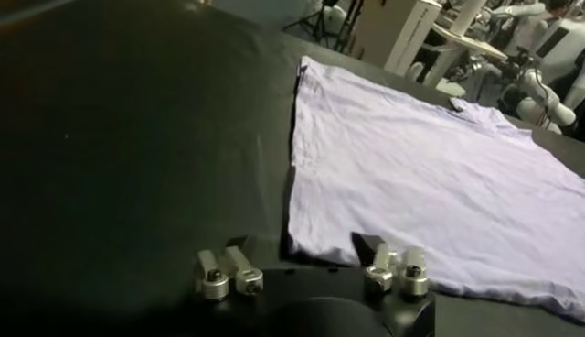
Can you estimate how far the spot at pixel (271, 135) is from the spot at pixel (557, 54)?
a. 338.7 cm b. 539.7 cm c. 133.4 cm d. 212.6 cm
d. 212.6 cm
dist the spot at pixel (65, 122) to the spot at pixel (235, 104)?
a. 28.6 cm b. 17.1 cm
b. 17.1 cm
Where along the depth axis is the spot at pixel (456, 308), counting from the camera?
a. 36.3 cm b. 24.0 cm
b. 24.0 cm
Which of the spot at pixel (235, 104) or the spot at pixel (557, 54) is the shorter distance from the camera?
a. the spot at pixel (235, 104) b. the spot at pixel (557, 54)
a. the spot at pixel (235, 104)
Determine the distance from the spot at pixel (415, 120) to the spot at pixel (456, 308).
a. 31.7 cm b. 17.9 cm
a. 31.7 cm
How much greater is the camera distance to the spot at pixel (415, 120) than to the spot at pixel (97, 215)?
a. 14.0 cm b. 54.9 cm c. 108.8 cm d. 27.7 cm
d. 27.7 cm
